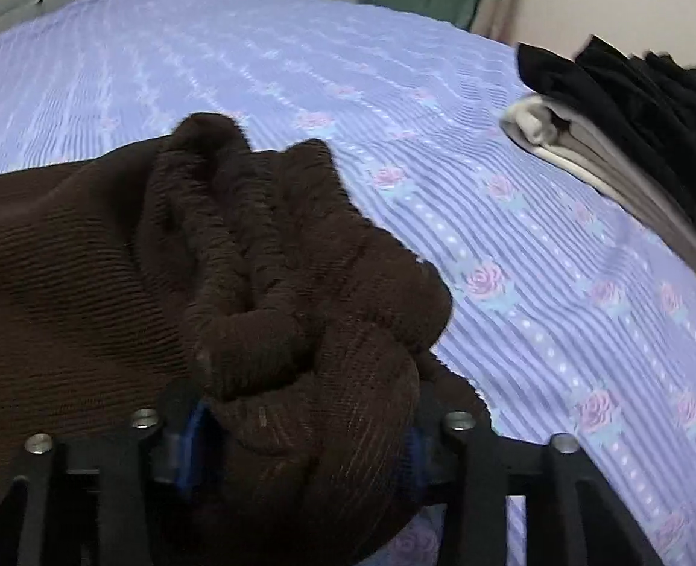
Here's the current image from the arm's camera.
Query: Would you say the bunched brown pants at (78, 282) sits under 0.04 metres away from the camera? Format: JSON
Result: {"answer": false}
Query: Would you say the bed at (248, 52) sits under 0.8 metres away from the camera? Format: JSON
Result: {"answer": true}
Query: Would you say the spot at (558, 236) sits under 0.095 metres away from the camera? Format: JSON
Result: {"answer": false}
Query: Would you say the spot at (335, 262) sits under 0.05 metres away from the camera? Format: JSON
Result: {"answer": false}
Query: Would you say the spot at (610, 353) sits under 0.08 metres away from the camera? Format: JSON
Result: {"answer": false}
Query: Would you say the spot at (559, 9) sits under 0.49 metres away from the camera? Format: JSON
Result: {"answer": false}
